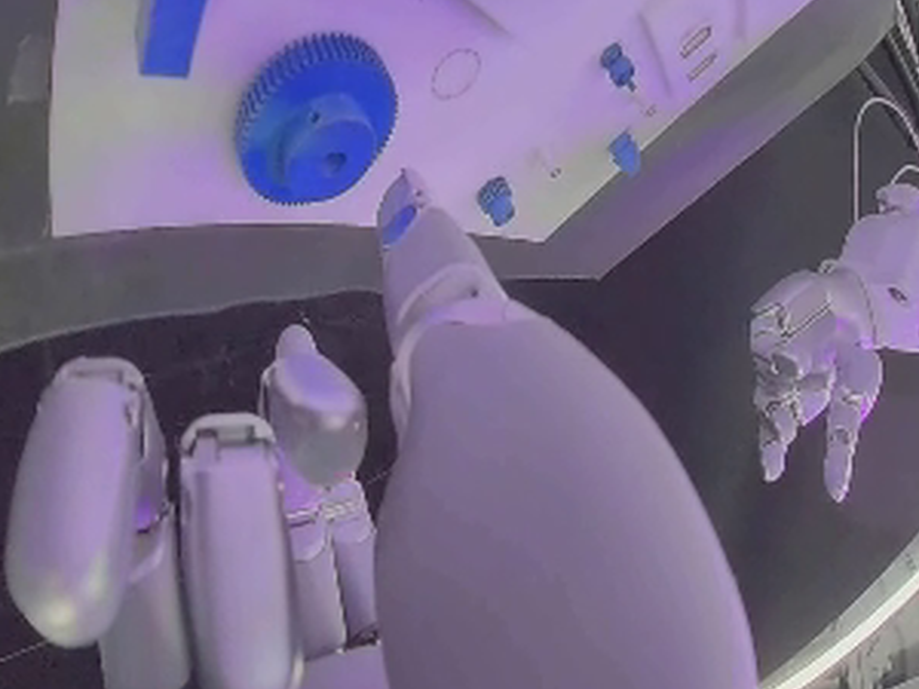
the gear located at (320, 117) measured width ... 5.8 cm
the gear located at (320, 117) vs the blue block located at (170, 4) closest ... The blue block
